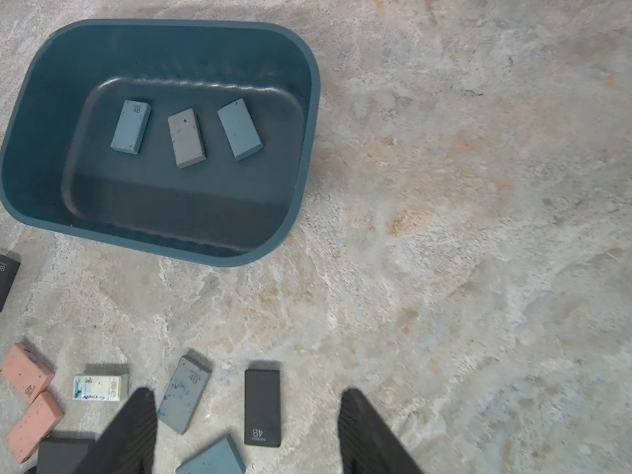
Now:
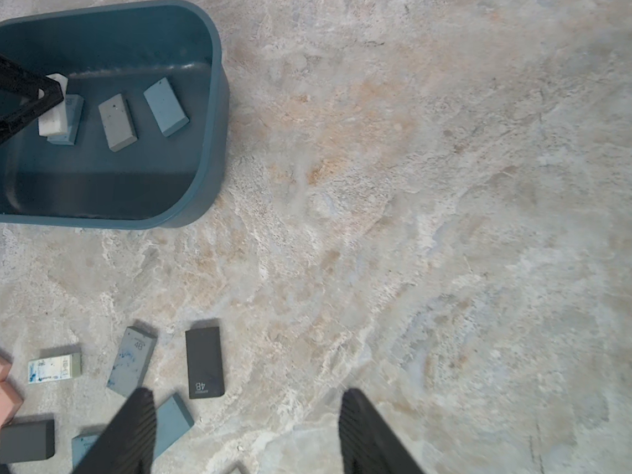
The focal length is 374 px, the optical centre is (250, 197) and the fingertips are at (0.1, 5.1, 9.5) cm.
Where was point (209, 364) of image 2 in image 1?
[268, 411]
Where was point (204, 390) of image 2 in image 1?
[261, 438]
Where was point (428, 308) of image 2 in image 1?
[512, 387]
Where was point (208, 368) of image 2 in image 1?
[267, 415]
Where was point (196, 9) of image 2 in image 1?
[293, 38]
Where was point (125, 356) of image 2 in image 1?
[178, 387]
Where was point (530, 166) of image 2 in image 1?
out of view
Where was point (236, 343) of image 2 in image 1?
[297, 391]
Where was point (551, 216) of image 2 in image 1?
out of view
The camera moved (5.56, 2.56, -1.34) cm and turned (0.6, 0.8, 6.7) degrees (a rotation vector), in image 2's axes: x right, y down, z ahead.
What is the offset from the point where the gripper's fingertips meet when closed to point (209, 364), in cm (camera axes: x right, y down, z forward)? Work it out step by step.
Same point in image 1: (268, 411)
Lens distortion: small
Corrected for the turn = (268, 411) rotated by (-0.6, -0.8, -6.7) degrees = (288, 413)
Parallax in x = 288 - 209 = 79 px
Pixels from centre = 288 - 250 = 38 px
Depth = (focal length * move right - pixels from centre * move ahead) / parallax = (374 * 5.56 - 38 * (-1.34)) / 79 = (2079.44 - (-50.92)) / 79 = 2130.36 / 79 = 27.0 cm
Right of the camera ≈ -3.0 cm
Down from the camera ≈ 11.3 cm
From the fingertips = (right, down, depth) - fingertips = (-3.0, 11.3, 27.0) - (0.1, 5.1, 9.5) = (-3.1, 6.2, 17.5) cm
Between the fingers? no
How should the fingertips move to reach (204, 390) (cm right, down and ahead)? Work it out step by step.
Same point in image 1: (261, 438)
Lens distortion: small
Corrected for the turn = (261, 438) rotated by (-0.6, -0.8, -6.7) degrees = (284, 441)
Parallax in x = 284 - 204 = 80 px
Pixels from centre = 284 - 250 = 34 px
Depth = (focal length * move right - pixels from centre * move ahead) / parallax = (374 * 5.56 - 34 * (-1.34)) / 80 = (2079.44 - (-45.56)) / 80 = 2125 / 80 = 26.6 cm
Right of the camera ≈ -3.3 cm
Down from the camera ≈ 12.8 cm
From the fingertips = (right, down, depth) - fingertips = (-3.3, 12.8, 26.6) - (0.1, 5.1, 9.5) = (-3.4, 7.7, 17.1) cm
Between the fingers? no
